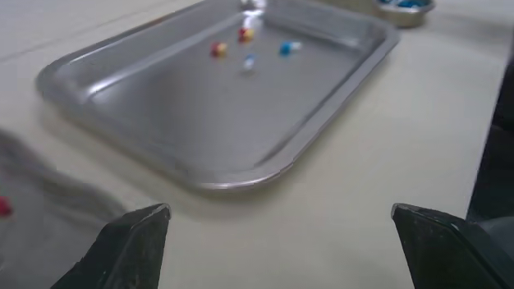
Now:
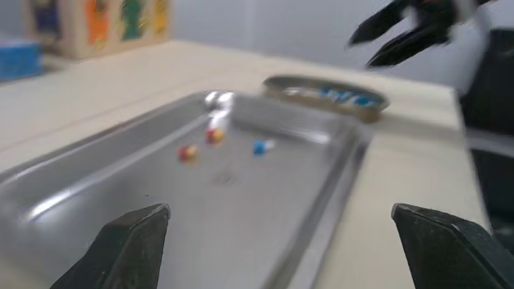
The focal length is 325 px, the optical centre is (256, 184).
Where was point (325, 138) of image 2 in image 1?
[352, 42]
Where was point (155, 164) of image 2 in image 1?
[189, 58]
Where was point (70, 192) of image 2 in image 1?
[117, 77]
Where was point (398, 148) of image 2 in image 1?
[426, 56]
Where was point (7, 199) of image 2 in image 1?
[71, 78]
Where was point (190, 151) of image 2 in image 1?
[220, 48]
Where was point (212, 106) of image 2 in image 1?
[247, 5]
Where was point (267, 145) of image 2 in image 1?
[293, 46]
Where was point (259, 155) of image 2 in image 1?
[284, 55]
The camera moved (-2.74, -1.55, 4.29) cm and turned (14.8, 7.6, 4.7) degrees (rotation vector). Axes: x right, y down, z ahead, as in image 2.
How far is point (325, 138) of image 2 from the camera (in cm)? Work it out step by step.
Match in image 1: (352, 42)
Lens distortion: small
Without the rotation = (352, 42) rotated by (-14.8, -7.6, -4.7) degrees = (294, 131)
Disparity in x = 294 - 325 = -31 px
Pixels from centre = 294 - 256 = 38 px
Depth = (focal length * move right - pixels from centre * move ahead) / disparity = (325 * (-2.74) - 38 * 4.29) / (-31) = (-890.5 - 163.02) / (-31) = -1053.52 / (-31) = 34.0 cm
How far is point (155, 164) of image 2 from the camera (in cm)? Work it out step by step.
Match in image 1: (189, 58)
Lens distortion: small
Without the rotation = (189, 58) rotated by (-14.8, -7.6, -4.7) degrees = (141, 152)
Disparity in x = 141 - 155 = -14 px
Pixels from centre = 141 - 256 = -115 px
Depth = (focal length * move right - pixels from centre * move ahead) / disparity = (325 * (-2.74) - (-115) * 4.29) / (-14) = (-890.5 - (-493.35)) / (-14) = -397.15 / (-14) = 28.4 cm
